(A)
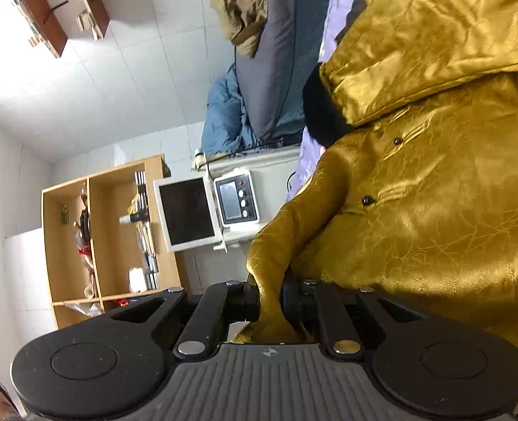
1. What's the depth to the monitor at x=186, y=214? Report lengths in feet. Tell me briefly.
The depth is 4 feet.
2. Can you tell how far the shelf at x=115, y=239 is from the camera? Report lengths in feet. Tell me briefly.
5 feet or so.
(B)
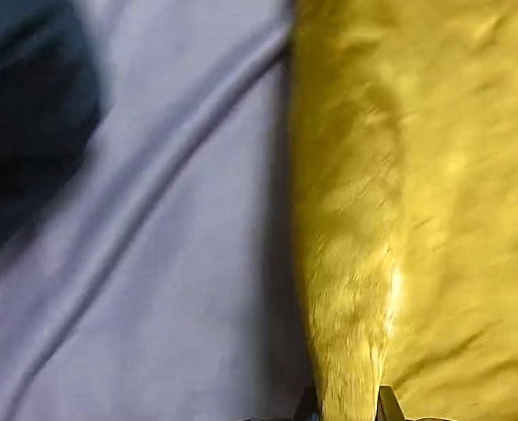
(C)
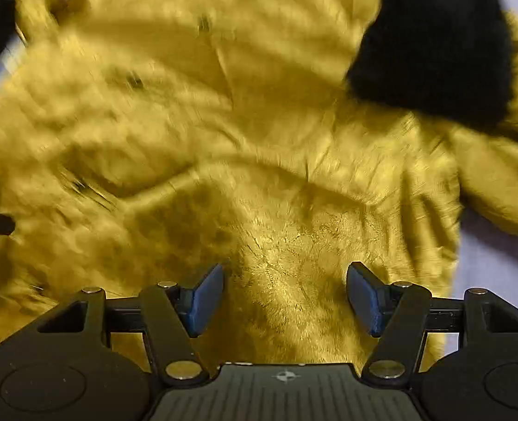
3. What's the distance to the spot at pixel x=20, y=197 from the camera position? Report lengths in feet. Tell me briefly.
I'd say 1 foot.
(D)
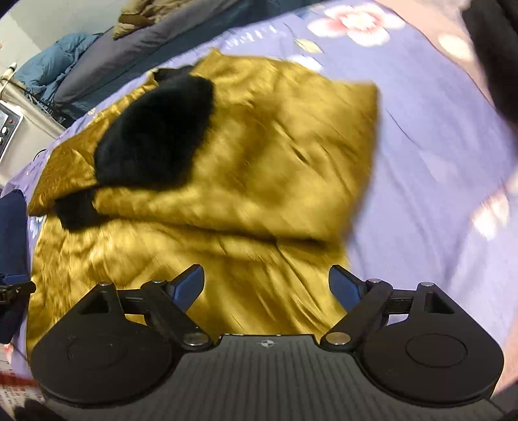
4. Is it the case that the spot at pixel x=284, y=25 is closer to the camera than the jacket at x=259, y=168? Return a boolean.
False
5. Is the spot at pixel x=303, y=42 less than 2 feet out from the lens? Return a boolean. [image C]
True
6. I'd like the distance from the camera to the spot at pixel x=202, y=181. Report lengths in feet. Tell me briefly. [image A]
4 feet.
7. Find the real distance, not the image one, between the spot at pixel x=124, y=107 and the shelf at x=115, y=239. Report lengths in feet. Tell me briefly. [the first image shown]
roughly 4 feet
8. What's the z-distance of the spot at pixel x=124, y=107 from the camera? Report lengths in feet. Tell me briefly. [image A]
The camera is 6 feet from the spot at pixel x=124, y=107.
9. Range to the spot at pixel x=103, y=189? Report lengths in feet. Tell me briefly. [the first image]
Depth: 5 feet.
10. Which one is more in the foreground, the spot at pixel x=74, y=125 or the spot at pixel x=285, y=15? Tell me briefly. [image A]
Pretty sure it's the spot at pixel x=285, y=15.
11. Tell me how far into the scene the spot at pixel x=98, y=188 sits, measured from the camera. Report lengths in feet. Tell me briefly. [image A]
I'd estimate 4 feet.
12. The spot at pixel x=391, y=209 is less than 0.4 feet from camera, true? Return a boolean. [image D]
False
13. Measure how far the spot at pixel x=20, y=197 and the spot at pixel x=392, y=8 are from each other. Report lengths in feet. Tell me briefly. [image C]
Approximately 1 foot.
